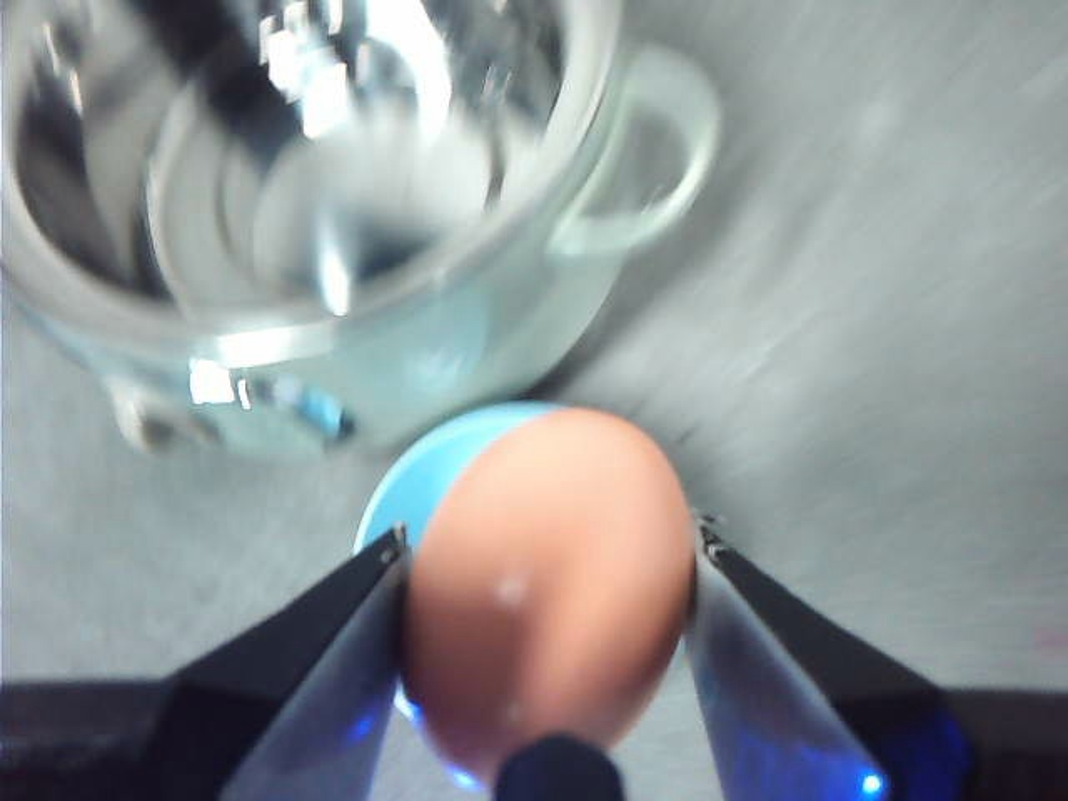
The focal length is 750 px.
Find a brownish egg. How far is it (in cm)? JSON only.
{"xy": [551, 588], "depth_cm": 10.6}
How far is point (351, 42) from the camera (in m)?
0.330
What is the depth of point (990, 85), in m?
0.366
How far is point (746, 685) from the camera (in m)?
0.106
